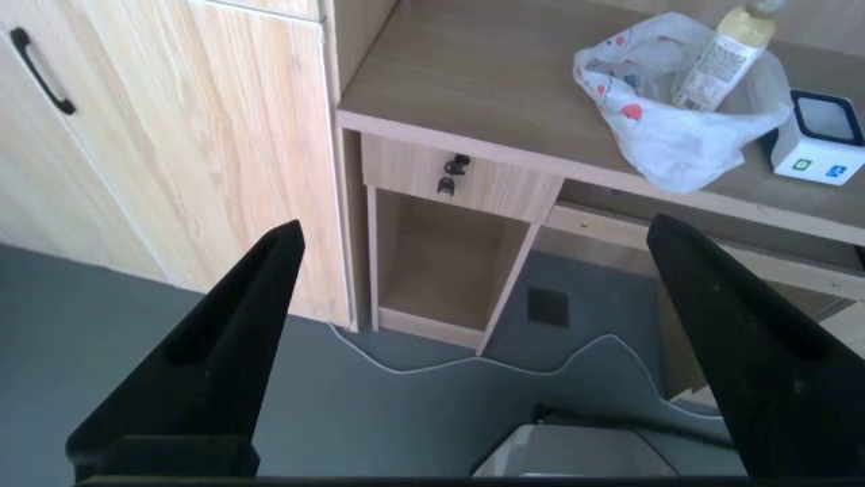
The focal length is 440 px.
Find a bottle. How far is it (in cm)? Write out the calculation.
Pixel: (734, 49)
Edges: (711, 40), (750, 65)
Apparent size = sqrt((750 - 711)**2 + (65 - 40)**2) = 46 px
Actual size ~ 6.1 cm
Distance = focal length * actual size / apparent size = 440 * 6.1 / 46 = 58.3 cm
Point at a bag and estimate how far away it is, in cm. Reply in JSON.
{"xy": [680, 144], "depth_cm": 52.9}
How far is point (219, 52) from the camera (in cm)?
54.5
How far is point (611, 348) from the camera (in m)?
1.175
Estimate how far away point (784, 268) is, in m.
0.661
